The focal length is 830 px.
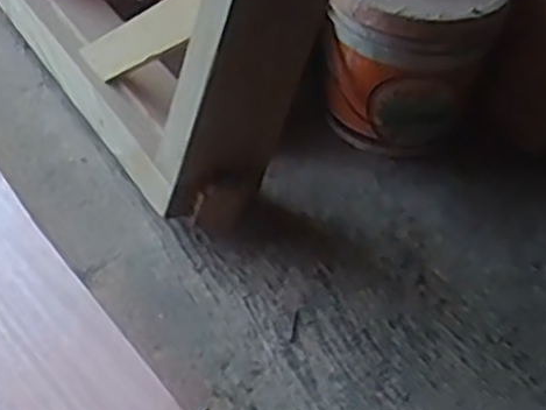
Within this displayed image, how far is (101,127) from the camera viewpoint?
89.7 cm

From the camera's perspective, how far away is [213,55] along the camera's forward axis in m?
0.724

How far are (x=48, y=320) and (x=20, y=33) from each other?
0.567 meters

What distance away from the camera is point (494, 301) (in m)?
0.843

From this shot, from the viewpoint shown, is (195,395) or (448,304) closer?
(195,395)

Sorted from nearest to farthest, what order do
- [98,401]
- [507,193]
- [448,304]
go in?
[98,401] → [448,304] → [507,193]

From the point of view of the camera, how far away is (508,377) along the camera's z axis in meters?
0.770

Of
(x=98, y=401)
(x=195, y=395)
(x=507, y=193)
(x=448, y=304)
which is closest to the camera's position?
(x=98, y=401)

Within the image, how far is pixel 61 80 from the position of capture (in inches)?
38.06

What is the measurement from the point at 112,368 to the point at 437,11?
0.499m

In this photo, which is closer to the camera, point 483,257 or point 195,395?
point 195,395

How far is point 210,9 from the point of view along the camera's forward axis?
2.345 feet

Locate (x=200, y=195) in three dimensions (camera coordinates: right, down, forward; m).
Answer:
(-0.071, -0.010, 0.823)

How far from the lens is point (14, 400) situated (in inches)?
20.52

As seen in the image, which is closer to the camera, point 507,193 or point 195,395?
point 195,395

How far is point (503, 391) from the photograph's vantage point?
2.492ft

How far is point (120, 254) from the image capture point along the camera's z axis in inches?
32.77

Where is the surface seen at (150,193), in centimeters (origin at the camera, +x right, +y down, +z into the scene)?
(-12.4, -1.1, 84.5)

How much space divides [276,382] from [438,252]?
0.239 m

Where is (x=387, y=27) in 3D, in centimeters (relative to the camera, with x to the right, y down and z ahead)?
(11.6, -18.0, 83.8)

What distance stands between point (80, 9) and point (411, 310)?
0.539 meters

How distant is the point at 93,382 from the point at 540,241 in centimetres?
54.2

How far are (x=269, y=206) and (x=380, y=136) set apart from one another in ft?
0.526
